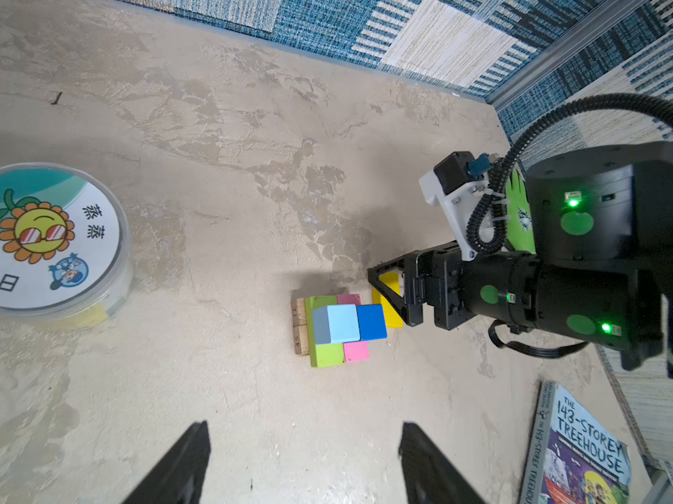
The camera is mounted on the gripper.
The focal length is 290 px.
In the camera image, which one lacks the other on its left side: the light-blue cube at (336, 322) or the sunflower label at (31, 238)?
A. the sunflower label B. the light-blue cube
A
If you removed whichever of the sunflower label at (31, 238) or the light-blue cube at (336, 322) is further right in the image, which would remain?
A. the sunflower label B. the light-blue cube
A
